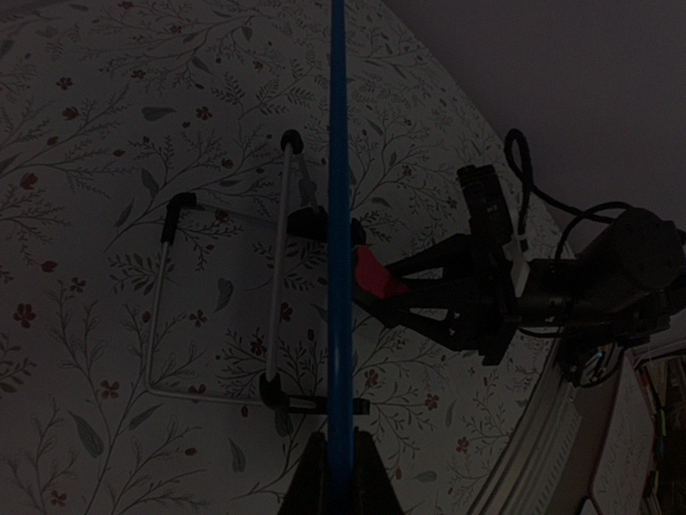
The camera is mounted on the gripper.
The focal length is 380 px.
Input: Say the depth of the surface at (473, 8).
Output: 22.6 inches
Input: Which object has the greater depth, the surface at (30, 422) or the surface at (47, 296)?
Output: the surface at (47, 296)
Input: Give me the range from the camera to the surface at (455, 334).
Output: 10.7 inches
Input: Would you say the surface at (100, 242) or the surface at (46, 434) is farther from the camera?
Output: the surface at (100, 242)
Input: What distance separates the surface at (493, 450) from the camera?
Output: 14.0 inches
